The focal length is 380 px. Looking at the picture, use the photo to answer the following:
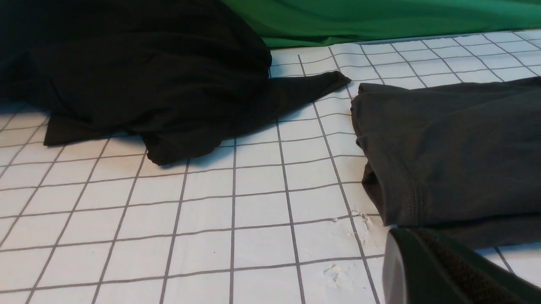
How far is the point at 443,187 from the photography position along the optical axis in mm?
280

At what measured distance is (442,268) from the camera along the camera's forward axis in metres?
0.090

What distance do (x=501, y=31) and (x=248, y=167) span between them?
49.6 centimetres

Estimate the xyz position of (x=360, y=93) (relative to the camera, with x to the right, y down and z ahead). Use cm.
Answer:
(10.7, -7.6, 46.0)

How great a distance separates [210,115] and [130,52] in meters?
0.102

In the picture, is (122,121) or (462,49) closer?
(122,121)

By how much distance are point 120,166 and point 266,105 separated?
169 millimetres

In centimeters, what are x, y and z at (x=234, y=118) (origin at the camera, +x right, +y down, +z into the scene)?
(-3.9, -4.0, 40.3)

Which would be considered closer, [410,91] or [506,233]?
[506,233]

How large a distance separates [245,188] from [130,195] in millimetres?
105

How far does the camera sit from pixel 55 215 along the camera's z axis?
331 mm

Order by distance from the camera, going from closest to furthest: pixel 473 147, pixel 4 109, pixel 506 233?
pixel 506 233
pixel 473 147
pixel 4 109

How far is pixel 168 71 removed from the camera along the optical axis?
37.0 cm

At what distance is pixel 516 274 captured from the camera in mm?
255

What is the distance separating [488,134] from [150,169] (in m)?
0.307

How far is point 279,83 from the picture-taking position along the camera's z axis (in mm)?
476

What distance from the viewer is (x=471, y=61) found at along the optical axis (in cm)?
52.4

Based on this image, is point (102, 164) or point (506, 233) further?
point (102, 164)

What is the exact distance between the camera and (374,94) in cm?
43.1

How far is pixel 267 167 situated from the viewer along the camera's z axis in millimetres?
368

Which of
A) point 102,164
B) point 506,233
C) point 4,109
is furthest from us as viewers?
point 4,109

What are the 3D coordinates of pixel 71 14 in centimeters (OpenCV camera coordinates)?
(-20.4, -14.5, 39.0)

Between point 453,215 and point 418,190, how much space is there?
2.8 cm
